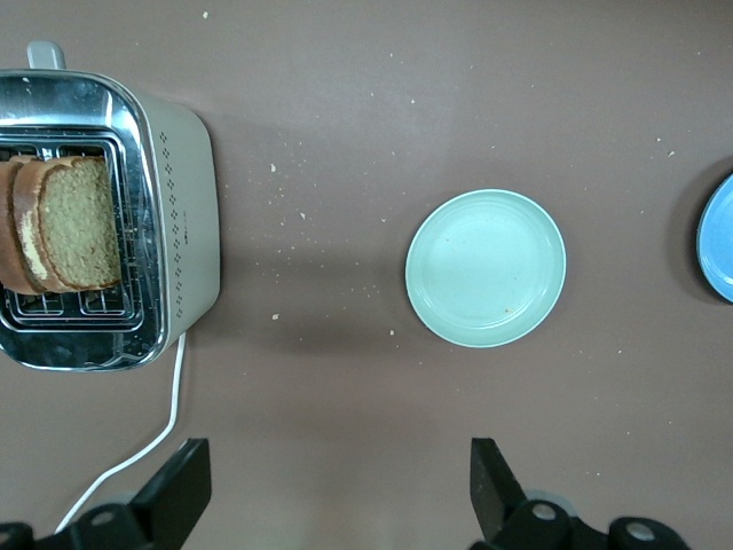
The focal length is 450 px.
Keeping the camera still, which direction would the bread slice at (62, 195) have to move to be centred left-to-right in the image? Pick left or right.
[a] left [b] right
[b]
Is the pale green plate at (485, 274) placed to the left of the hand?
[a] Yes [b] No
[b]
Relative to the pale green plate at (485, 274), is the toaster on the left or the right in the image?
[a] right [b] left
[b]
